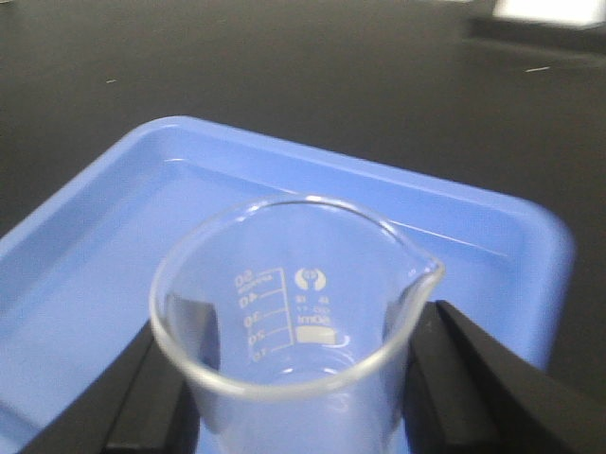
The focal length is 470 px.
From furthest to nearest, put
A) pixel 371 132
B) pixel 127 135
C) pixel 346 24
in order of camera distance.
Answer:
pixel 346 24 > pixel 371 132 > pixel 127 135

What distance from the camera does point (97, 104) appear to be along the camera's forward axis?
19.69 inches

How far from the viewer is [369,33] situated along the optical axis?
0.57 m

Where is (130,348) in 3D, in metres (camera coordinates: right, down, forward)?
(-0.032, 0.026, 0.088)

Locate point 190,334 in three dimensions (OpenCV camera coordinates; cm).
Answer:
(-2.2, 2.5, 9.3)

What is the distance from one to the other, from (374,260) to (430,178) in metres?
0.22

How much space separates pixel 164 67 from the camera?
1.797ft

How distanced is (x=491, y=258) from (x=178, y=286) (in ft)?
0.81

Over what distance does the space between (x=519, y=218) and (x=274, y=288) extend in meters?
0.22

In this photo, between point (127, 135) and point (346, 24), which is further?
point (346, 24)

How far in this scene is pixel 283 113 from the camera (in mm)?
460

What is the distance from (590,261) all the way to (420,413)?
11.06 inches

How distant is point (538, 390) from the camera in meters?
0.07

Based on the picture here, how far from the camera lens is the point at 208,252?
0.12 m

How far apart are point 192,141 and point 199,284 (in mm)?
296

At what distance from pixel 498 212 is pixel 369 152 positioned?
13.5 centimetres

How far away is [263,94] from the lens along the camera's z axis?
48.9 cm

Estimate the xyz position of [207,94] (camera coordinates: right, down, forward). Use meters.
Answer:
(-0.100, -0.124, 0.496)

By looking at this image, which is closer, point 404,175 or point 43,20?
point 404,175

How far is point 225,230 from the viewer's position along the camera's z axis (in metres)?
0.12

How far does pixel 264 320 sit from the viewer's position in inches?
5.06

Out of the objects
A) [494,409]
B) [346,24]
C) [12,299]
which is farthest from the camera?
[346,24]

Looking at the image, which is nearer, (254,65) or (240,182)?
(240,182)
